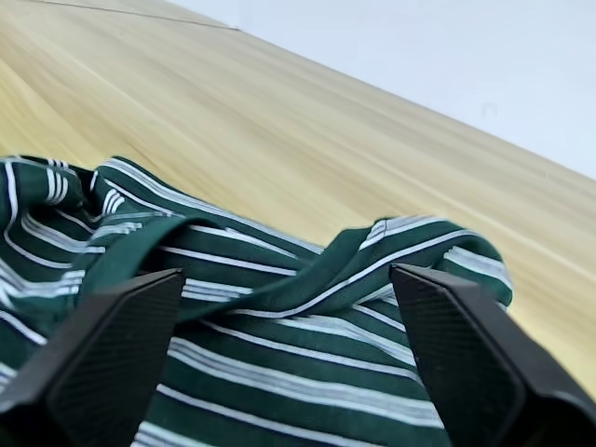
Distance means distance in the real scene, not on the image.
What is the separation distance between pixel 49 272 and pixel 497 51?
0.668 meters

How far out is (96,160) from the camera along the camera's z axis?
0.777 feet

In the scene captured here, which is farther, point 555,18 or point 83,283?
point 555,18

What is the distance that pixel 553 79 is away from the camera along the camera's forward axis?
44.6cm

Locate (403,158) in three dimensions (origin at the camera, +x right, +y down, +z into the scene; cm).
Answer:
(14.4, -11.1, 38.5)

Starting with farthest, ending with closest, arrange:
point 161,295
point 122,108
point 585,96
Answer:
point 585,96 → point 122,108 → point 161,295

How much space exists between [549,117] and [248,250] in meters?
0.598

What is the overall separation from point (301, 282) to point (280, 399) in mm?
58

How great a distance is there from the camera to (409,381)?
0.150m

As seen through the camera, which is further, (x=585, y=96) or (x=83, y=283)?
(x=585, y=96)

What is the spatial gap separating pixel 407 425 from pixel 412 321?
3.27 inches

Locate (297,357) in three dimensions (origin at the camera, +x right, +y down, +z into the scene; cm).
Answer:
(0.0, 6.1, 14.7)

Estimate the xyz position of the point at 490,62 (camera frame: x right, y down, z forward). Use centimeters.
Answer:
(33.8, -31.1, 49.3)

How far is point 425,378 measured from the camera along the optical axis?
78 mm

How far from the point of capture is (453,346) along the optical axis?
65mm

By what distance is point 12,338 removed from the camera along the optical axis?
0.412ft

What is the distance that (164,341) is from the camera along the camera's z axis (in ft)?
0.279

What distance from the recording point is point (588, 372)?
18.6 cm

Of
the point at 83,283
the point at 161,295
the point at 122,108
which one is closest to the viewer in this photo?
the point at 161,295

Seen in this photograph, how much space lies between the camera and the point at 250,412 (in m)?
0.127

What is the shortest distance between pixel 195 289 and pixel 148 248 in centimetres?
3.2

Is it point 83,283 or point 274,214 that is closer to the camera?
point 83,283

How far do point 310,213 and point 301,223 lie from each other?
0.061 ft
